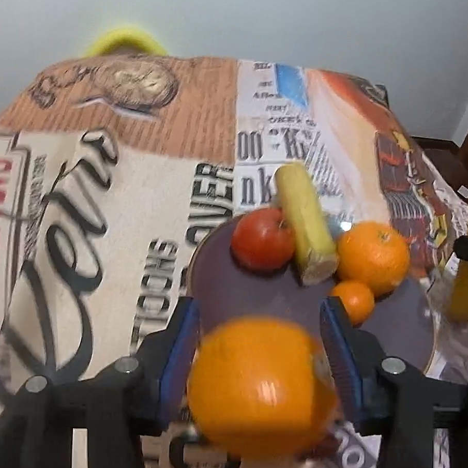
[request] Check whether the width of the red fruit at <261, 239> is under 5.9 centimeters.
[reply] Yes
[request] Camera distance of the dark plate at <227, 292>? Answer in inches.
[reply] 9 inches
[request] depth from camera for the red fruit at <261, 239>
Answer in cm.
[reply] 22 centimeters
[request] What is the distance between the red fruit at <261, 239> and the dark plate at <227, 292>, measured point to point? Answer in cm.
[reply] 4 centimeters
